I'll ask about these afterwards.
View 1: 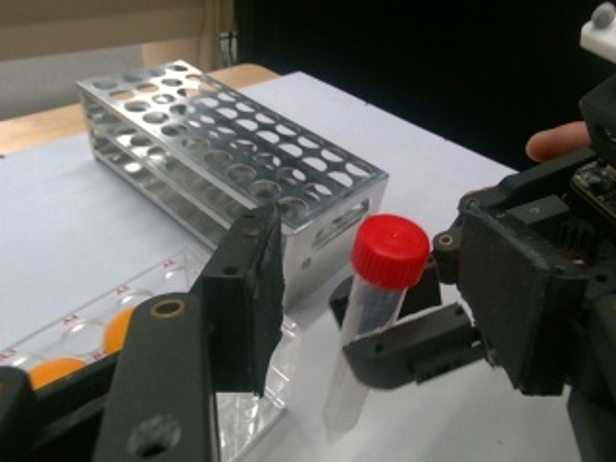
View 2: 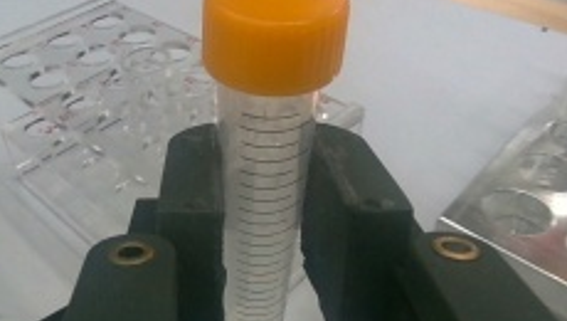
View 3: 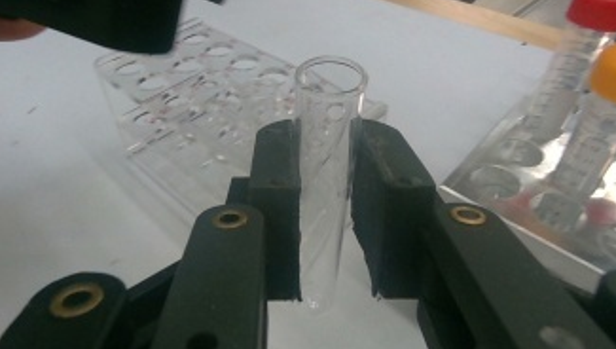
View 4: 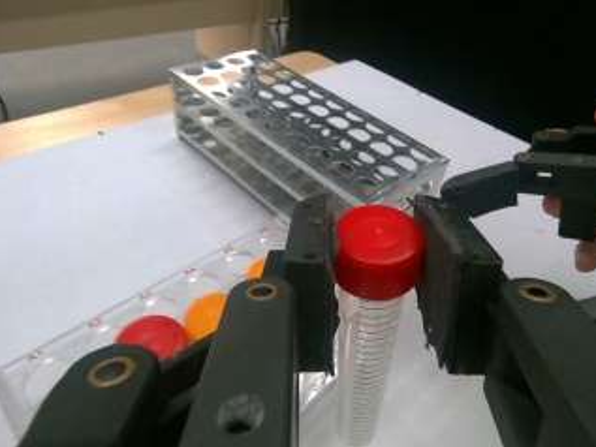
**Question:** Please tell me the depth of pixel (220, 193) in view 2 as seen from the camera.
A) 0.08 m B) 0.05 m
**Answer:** A) 0.08 m

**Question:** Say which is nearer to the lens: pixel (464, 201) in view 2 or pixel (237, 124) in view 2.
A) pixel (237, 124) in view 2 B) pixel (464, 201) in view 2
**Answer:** A) pixel (237, 124) in view 2

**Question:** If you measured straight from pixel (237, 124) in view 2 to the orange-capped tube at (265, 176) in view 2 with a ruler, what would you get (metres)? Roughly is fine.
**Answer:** 0.01 m

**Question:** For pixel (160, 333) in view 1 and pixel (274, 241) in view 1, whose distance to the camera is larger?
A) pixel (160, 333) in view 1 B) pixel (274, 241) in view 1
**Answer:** B) pixel (274, 241) in view 1

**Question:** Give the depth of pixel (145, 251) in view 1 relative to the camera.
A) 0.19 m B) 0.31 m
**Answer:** B) 0.31 m

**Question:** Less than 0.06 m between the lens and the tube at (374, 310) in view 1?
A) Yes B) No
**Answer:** B) No

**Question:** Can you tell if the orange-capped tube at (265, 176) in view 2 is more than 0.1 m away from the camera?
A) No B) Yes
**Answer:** A) No

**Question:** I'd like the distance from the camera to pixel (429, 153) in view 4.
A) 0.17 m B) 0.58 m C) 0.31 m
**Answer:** C) 0.31 m

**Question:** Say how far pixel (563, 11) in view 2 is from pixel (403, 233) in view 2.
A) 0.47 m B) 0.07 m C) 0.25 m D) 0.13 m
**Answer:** A) 0.47 m

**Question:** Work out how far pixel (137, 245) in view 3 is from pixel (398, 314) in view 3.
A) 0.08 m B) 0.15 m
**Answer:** B) 0.15 m

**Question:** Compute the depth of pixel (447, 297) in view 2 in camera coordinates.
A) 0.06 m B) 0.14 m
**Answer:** A) 0.06 m

